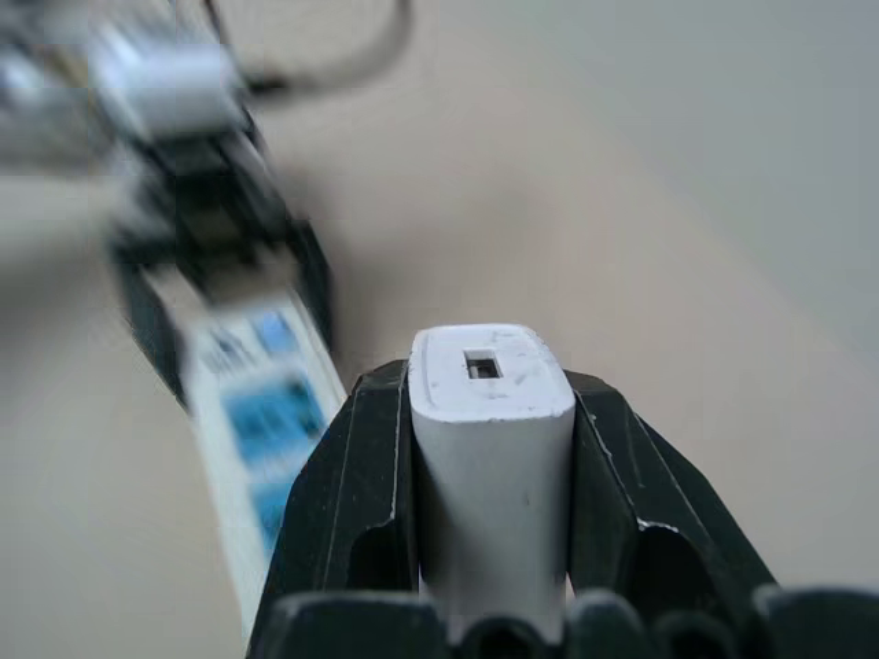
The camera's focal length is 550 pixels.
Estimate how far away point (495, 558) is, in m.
0.07
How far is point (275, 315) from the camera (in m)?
0.25
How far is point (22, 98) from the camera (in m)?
0.22
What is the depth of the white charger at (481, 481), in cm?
7.5
